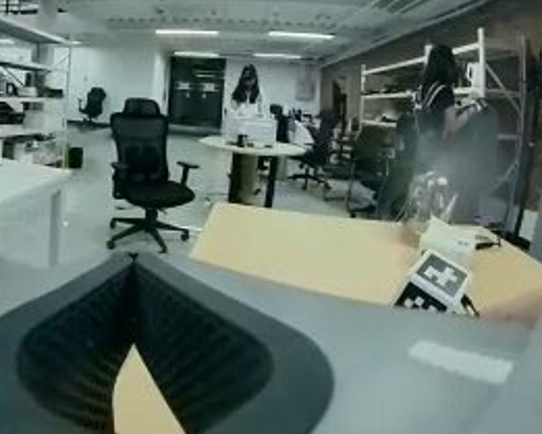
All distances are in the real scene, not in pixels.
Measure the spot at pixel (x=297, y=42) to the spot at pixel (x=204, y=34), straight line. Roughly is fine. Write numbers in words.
one hundred sixty centimetres
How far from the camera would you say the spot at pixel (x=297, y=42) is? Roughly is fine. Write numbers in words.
four hundred ninety-four centimetres
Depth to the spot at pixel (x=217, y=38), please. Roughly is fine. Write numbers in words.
four hundred fifty-six centimetres
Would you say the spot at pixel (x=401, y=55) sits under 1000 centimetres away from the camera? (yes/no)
yes
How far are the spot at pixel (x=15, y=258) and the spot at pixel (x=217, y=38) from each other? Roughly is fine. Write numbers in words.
four hundred forty-five centimetres
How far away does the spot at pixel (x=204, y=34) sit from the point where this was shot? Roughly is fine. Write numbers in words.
four hundred thirty-nine centimetres
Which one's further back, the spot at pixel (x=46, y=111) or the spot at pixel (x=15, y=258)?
the spot at pixel (x=46, y=111)
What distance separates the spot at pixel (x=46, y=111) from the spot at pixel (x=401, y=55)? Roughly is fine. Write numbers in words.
five hundred fifty-seven centimetres
